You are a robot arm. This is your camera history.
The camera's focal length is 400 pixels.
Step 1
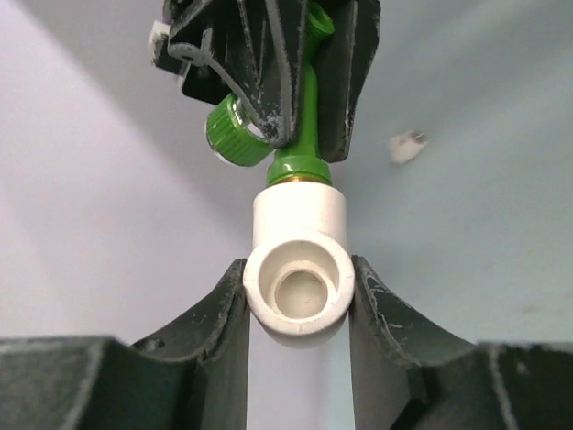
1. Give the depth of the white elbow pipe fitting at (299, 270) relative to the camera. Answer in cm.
13.4 centimeters
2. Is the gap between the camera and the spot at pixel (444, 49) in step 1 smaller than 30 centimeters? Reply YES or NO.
NO
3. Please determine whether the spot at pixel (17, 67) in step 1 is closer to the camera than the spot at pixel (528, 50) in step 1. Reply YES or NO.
NO
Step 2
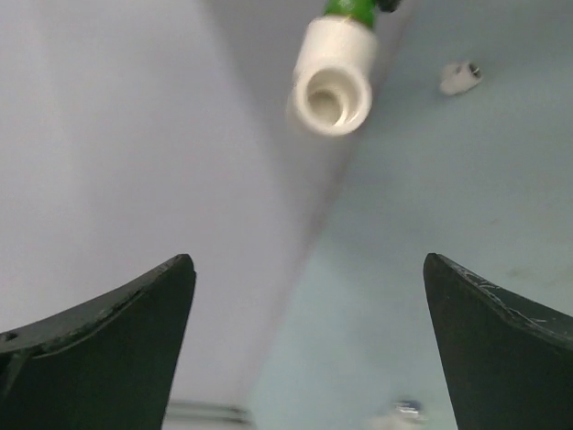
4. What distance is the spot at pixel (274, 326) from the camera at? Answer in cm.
83.9 centimeters
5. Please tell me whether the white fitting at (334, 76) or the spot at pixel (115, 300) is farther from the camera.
the white fitting at (334, 76)
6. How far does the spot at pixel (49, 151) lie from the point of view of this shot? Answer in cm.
62.1 centimeters
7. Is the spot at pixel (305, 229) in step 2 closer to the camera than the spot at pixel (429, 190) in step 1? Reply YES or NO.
NO
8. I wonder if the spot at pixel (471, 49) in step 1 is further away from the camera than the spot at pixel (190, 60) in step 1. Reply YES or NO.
YES
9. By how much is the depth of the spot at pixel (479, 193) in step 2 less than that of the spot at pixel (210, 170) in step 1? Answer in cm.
24.5 centimeters
